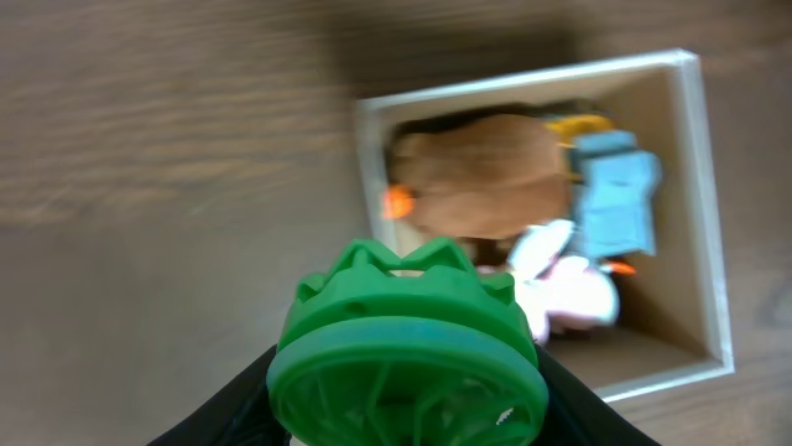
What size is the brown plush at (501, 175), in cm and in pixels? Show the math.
Real size ≈ 9.3 cm
Edge pixels: (415, 195), (563, 162)
Size in pixels = √((563 - 415)² + (195 - 162)²) = 152 px
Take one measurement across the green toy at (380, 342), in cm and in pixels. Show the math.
Real size ≈ 4.5 cm
Edge pixels: (280, 342), (531, 342)
Size in pixels = 531 - 280 = 251 px
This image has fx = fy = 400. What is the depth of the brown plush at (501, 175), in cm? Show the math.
Distance from the camera = focal length × real size / size in pixels = 400 × 9.3 / 152 = 24.5 cm
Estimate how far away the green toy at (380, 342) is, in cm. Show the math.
Distance from the camera = focal length × real size / size in pixels = 400 × 4.5 / 251 = 7.2 cm
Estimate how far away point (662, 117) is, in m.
0.247
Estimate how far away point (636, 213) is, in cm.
25.9
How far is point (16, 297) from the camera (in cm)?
28.5
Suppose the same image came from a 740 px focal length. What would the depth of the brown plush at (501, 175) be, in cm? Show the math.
Distance from the camera = focal length × real size / size in pixels = 740 × 9.3 / 152 = 45.3 cm
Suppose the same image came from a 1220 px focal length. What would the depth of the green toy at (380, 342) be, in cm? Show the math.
Distance from the camera = focal length × real size / size in pixels = 1220 × 4.5 / 251 = 21.9 cm
